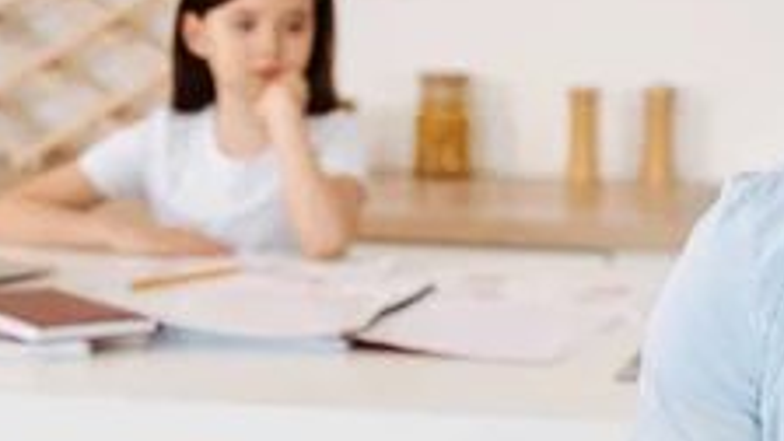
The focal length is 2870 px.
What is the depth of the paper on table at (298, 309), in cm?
274.4
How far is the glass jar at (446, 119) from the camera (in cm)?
431.6
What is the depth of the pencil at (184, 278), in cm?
289.1
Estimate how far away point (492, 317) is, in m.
2.732
